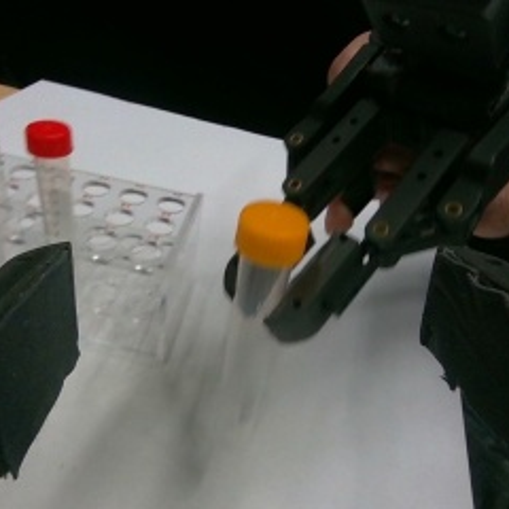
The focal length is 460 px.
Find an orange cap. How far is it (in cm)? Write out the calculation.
Position in the image: (274, 223)
Edges: (236, 235), (308, 235)
Apparent span = 308 - 236 = 72 px
True span ≈ 2.1 cm
Distance = focal length * true span / apparent span = 460 * 2.1 / 72 = 13.4 cm
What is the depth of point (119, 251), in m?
0.24
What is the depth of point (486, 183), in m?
0.14
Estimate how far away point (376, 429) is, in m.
0.26
